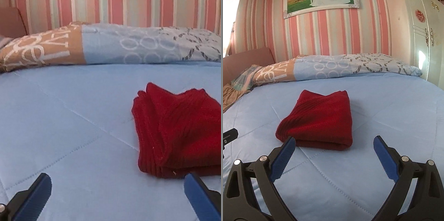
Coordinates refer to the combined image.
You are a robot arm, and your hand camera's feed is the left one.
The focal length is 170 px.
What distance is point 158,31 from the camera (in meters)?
0.974

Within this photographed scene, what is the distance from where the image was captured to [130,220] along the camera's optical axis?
20.0cm

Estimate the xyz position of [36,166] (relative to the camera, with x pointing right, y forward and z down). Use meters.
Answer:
(-0.146, 0.299, 0.106)

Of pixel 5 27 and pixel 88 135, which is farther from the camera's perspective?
pixel 5 27

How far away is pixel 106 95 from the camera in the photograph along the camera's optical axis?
55.0 centimetres

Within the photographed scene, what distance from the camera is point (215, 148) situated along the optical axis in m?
0.238

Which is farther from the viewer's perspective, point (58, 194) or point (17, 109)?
point (17, 109)

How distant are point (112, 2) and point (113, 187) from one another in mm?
1743

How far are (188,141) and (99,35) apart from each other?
2.474 ft

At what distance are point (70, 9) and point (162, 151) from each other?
1.786m

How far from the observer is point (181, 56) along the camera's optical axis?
0.802m

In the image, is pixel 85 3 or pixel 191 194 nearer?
pixel 191 194

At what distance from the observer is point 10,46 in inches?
34.33

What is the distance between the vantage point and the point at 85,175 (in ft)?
0.908

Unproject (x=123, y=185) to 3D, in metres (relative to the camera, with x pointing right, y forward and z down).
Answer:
(0.021, 0.255, 0.120)

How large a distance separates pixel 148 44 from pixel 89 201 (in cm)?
77.7

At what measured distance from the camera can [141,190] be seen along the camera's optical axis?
0.243 m
